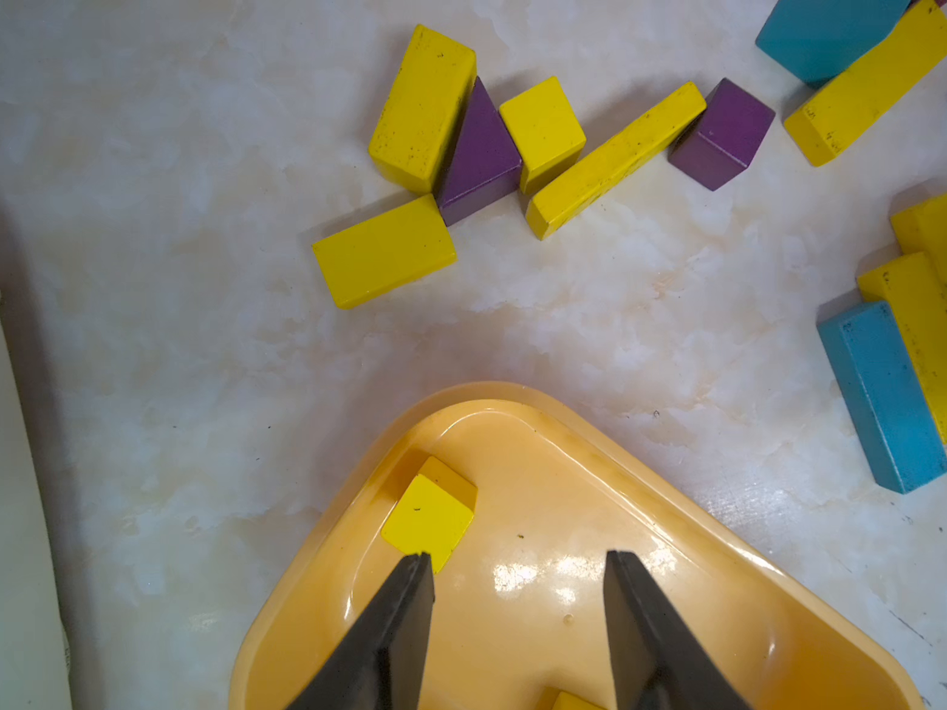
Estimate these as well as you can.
[request] In the camera image, does the purple cube at (714,153) fail to be on the gripper's right?
[reply] no
[request] In Hebrew reading order, which of the purple cube at (714,153) or the yellow cube at (539,117) would be read last?
[reply] the yellow cube
